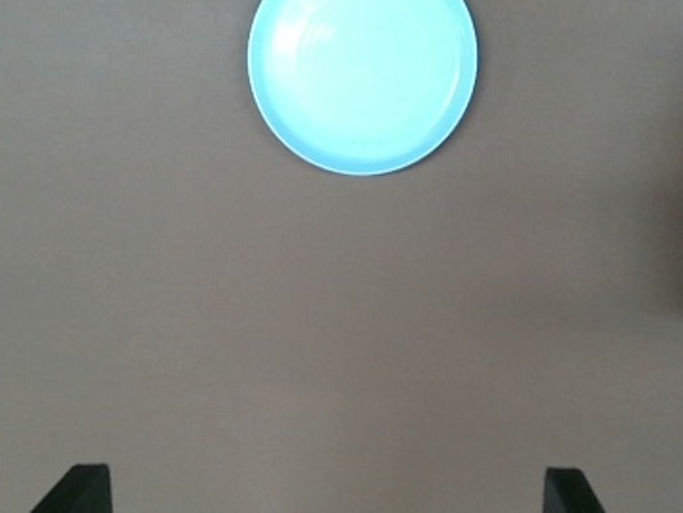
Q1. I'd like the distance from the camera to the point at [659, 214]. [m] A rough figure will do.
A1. 0.61 metres

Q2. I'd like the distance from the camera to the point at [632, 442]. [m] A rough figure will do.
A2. 0.65 metres

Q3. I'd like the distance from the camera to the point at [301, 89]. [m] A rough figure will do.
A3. 0.61 metres

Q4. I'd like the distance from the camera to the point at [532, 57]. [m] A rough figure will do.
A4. 0.59 metres

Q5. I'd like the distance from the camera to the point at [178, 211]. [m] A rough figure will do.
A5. 0.65 metres

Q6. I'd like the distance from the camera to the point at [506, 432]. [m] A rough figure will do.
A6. 0.66 metres

